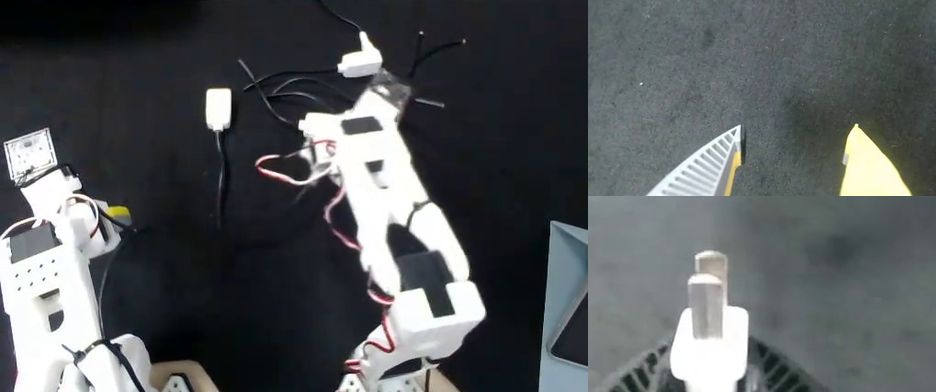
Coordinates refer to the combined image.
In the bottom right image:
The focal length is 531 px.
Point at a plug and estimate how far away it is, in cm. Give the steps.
Pixel: (710, 345)
Edge pixels: (670, 361), (743, 374)
Size in the image = √((743 − 670)² + (374 − 361)²) = 74 px
True size ≈ 1.6 cm
Distance from the camera = focal length × true size ÷ size in the image = 531 × 1.6 ÷ 74 = 11.5 cm
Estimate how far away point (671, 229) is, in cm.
14.6
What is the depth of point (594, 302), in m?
0.160
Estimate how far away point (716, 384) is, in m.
0.116
